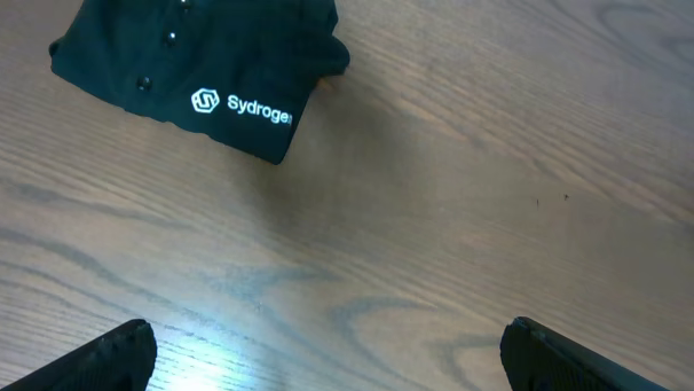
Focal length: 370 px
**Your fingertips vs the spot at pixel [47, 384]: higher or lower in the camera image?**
Higher

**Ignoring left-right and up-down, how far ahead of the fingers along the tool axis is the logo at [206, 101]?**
0.254m

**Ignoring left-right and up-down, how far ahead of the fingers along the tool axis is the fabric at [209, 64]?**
0.276m

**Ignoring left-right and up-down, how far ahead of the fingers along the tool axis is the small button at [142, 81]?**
0.253m

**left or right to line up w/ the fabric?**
Left

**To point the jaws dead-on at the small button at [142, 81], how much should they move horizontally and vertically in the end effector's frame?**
Left 0.157m, then up 0.030m

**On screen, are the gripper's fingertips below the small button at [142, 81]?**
Yes

